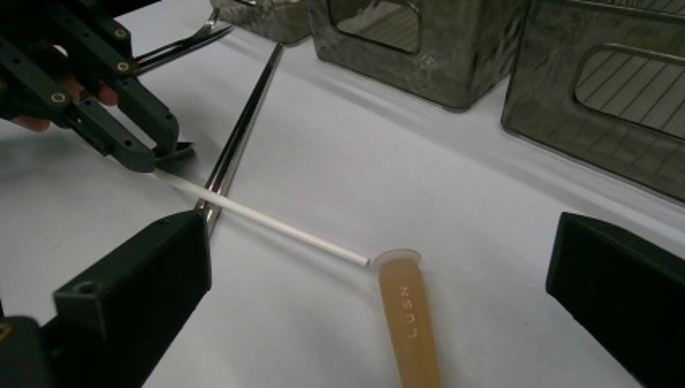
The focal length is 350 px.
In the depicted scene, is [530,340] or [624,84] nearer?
[530,340]

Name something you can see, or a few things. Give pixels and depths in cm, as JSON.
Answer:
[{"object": "beige handle", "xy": [412, 316], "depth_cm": 13.0}]

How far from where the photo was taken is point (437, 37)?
0.670 ft

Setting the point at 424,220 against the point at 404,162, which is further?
the point at 404,162

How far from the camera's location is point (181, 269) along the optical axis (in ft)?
0.26

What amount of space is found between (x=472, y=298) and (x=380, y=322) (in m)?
0.04

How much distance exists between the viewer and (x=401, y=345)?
0.13m

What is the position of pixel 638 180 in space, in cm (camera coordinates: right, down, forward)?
(14.4, -0.7, 16.9)

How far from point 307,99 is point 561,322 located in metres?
0.21

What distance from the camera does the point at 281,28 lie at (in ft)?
1.05

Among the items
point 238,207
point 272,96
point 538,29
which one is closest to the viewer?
point 538,29

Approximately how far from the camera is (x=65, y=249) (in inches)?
7.90

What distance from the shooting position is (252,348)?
0.15m

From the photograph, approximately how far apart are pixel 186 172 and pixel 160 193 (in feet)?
0.07

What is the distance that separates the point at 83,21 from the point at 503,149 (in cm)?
24.5

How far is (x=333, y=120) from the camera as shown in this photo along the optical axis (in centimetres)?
24.3

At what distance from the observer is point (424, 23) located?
205 mm

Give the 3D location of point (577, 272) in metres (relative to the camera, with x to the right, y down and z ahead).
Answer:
(0.054, 0.018, 0.081)
